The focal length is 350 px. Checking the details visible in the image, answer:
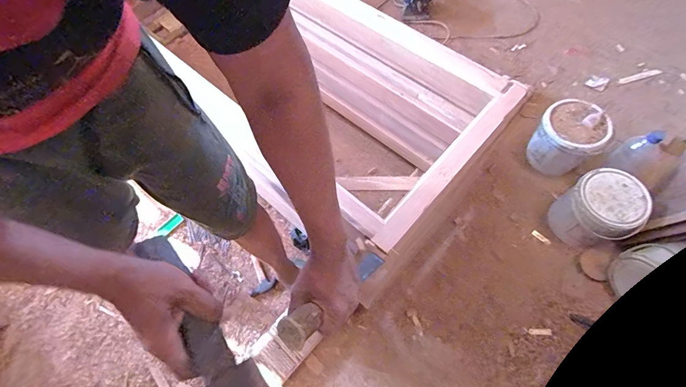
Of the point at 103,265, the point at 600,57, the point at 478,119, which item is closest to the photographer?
the point at 103,265

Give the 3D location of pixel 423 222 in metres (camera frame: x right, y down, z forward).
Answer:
(0.282, 0.102, 1.215)

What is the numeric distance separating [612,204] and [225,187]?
3.384ft

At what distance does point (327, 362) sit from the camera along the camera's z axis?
1.021 metres

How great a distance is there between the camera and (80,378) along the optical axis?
105.1 centimetres

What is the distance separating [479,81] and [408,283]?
65.3 centimetres

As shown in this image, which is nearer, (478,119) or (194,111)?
(194,111)

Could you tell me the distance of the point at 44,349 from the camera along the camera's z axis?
1099 mm

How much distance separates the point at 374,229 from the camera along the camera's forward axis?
63.6 cm

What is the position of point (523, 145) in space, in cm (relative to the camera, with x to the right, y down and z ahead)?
(73.7, -19.7, 141.9)

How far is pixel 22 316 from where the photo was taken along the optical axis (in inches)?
45.45

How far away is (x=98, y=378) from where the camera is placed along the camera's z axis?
104.9cm

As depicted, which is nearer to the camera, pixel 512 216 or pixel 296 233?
pixel 296 233

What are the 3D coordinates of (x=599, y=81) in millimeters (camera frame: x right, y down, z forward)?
(1115, -485, 1507)

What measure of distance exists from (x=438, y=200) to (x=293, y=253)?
54.9 cm

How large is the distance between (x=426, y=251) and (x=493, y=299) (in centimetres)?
25.2

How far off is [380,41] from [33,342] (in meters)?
1.416

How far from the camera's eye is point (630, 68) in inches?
60.76

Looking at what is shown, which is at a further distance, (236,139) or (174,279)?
(236,139)

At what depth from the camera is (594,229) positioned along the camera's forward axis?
105.7 cm

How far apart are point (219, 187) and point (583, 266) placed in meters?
1.162

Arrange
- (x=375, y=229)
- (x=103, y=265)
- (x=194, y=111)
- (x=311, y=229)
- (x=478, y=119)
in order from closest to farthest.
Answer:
(x=103, y=265)
(x=311, y=229)
(x=194, y=111)
(x=375, y=229)
(x=478, y=119)

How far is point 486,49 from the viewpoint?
1.653 meters
